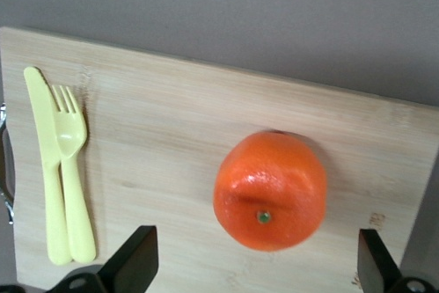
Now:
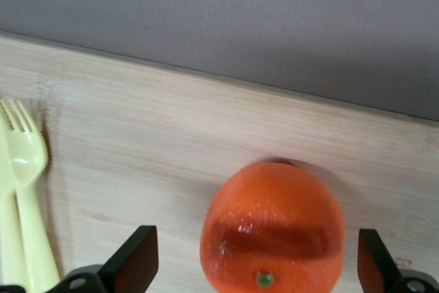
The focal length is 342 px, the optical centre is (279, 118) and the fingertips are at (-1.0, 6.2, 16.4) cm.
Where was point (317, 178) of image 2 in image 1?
[305, 145]
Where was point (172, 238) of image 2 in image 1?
[188, 201]
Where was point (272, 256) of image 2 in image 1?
[269, 201]
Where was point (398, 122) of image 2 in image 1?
[370, 100]
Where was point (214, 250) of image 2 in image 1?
[224, 198]
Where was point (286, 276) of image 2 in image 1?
[280, 215]
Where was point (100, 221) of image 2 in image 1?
[128, 187]
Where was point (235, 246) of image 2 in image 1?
[240, 195]
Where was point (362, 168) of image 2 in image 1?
[342, 137]
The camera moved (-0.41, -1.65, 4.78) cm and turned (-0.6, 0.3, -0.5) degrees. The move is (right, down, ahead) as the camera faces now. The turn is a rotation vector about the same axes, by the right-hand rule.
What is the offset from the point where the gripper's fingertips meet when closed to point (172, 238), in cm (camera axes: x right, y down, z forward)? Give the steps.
Same point in image 1: (188, 201)
Lens distortion: small
With the camera's turn undone = (188, 201) rotated by (0.6, -0.3, 0.5) degrees = (186, 197)
Disparity in y = 197 − 238 = -41 px
Pixels from centre = 197 − 118 = 79 px
Depth = (focal length × move down − pixels from centre × move ahead) / disparity = (342 × (-1.65) − 79 × 4.78) / (-41) = (-564.3 − 377.62) / (-41) = -941.92 / (-41) = 23.0 cm
Right of the camera = (x − centre x) × depth / focal length = (172 − 279) × 23.0 / 342 = -7.2 cm
Down from the camera = (y − centre y) × depth / focal length = (238 − 118) × 23.0 / 342 = 8.1 cm
Offset = (right, down, depth) − fingertips = (-7.2, 8.1, 23.0) − (-1.0, 6.2, 16.4) = (-6.2, 1.9, 6.6) cm
Between the fingers? no
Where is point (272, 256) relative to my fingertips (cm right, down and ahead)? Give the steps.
Same point in image 1: (269, 201)
Lens distortion: small
With the camera's turn undone = (269, 201) rotated by (0.6, -0.3, 0.5) degrees = (267, 197)
Disparity in y = 197 − 256 = -59 px
Pixels from centre = 197 − 118 = 79 px
Depth = (focal length × move down − pixels from centre × move ahead) / disparity = (342 × (-1.65) − 79 × 4.78) / (-59) = (-564.3 − 377.62) / (-59) = -941.92 / (-59) = 16.0 cm
Right of the camera = (x − centre x) × depth / focal length = (272 − 279) × 16.0 / 342 = -0.3 cm
Down from the camera = (y − centre y) × depth / focal length = (256 − 118) × 16.0 / 342 = 6.5 cm
Offset = (right, down, depth) − fingertips = (-0.3, 6.5, 16.0) − (-1.0, 6.2, 16.4) = (0.7, 0.3, -0.4) cm
Between the fingers? yes
